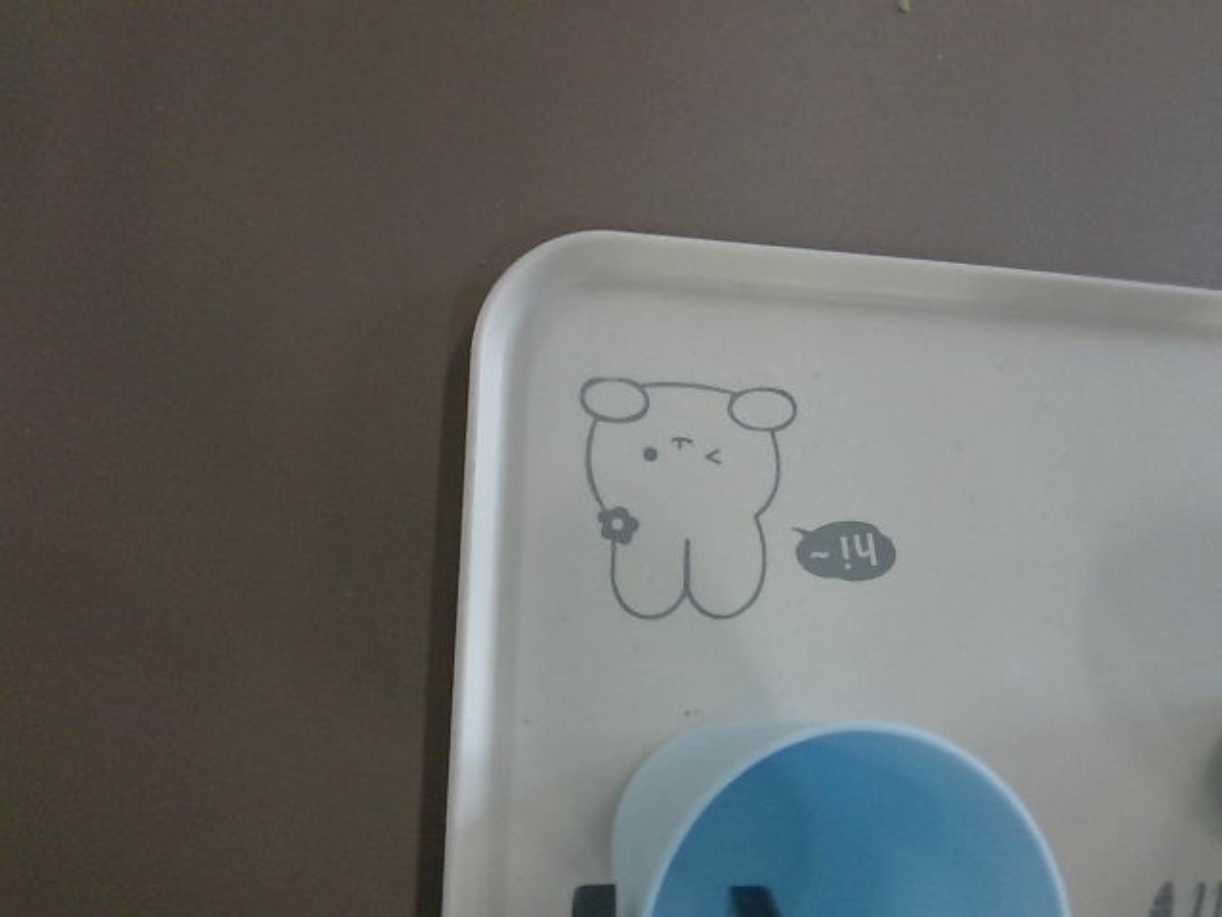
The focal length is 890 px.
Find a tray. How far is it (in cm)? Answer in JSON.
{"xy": [783, 482], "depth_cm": 24.2}
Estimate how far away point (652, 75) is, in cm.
25.5
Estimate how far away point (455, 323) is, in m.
0.235
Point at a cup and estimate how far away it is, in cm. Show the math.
Location: (860, 820)
Endpoints: (615, 820), (1032, 820)
Apparent span = 1032 − 615 = 417 px
True span ≈ 9.5 cm
Distance from the camera = focal length × true span / apparent span = 890 × 9.5 / 417 = 20.3 cm
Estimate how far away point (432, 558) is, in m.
0.225
